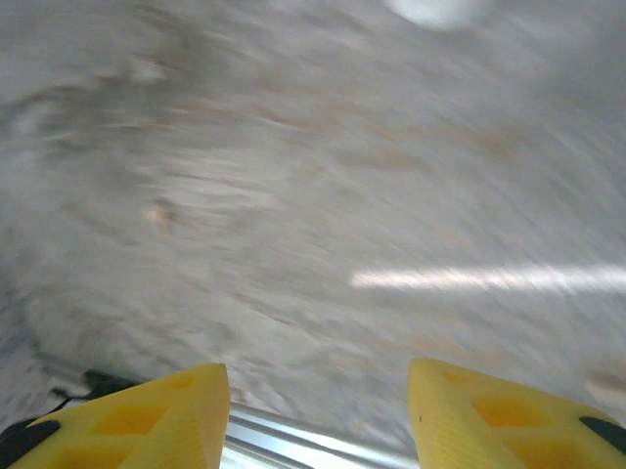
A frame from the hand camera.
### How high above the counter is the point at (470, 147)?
Roughly 0.0 cm.

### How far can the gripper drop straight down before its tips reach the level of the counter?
Roughly 12.3 cm.

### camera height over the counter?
Roughly 18.4 cm.

